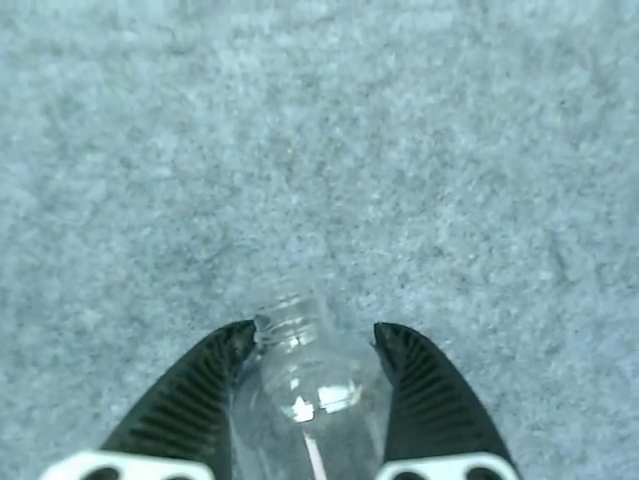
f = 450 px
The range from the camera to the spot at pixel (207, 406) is 0.093 meters.
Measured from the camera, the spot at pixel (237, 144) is 0.163 meters away.
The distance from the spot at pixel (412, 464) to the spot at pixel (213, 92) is 0.136 meters.
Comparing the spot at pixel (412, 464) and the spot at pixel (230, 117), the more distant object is the spot at pixel (230, 117).
